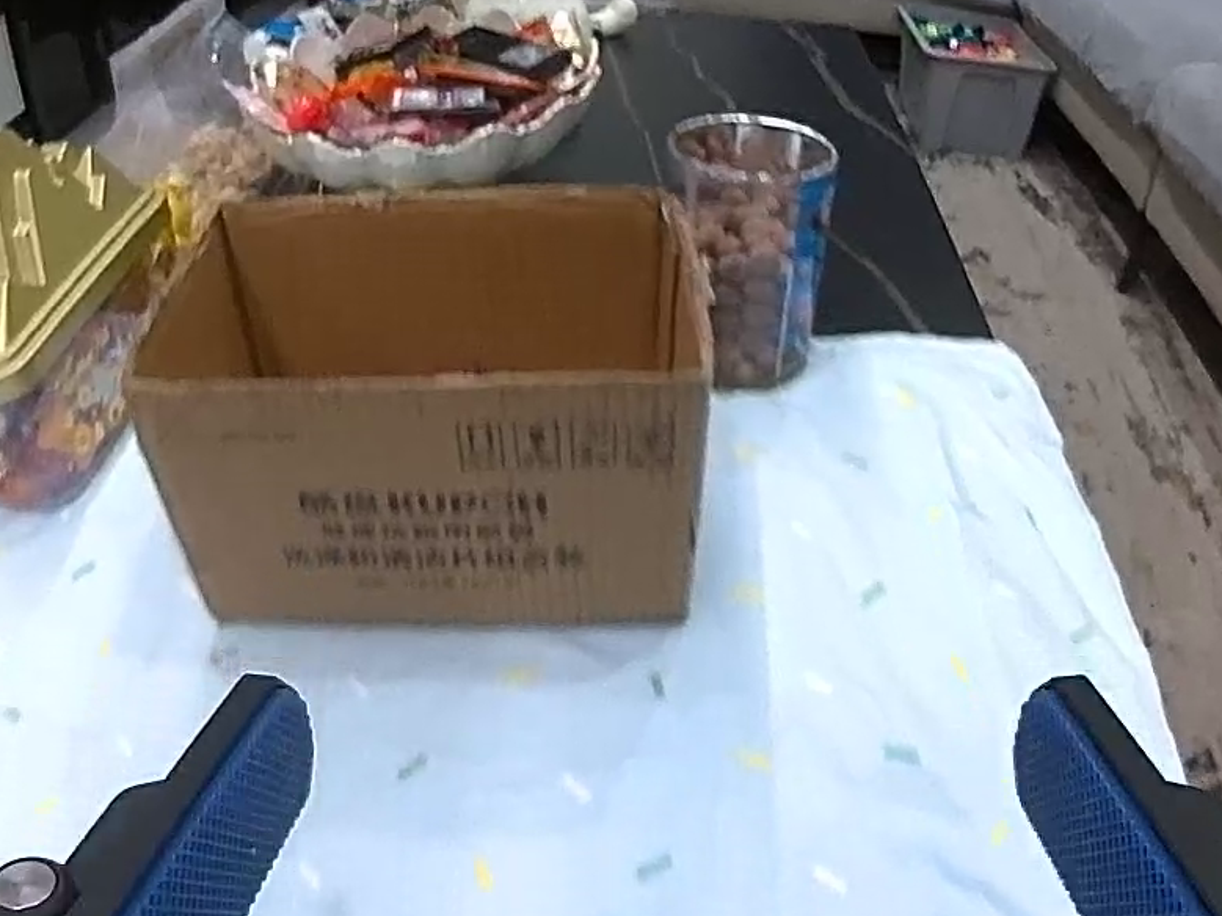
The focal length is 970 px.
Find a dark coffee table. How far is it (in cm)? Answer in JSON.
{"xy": [887, 207], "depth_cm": 78.0}
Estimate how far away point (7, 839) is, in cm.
32.4
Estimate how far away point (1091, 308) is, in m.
1.404
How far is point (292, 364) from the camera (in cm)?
50.5
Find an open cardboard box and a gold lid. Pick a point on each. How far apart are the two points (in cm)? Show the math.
Open cardboard box: pixel (432, 427), depth ≈ 35.3 cm
Gold lid: pixel (24, 333), depth ≈ 43.4 cm
Offset in the image plane ≈ 25.9 cm
Depth offset = 43.4 − 35.3 = 8.1 cm
Total distance = √(offset in the image plane² + depth offset²) = √(25.9² + 8.1²) = 27.1 cm
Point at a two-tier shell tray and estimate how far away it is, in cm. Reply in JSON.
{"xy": [424, 82], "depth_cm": 63.8}
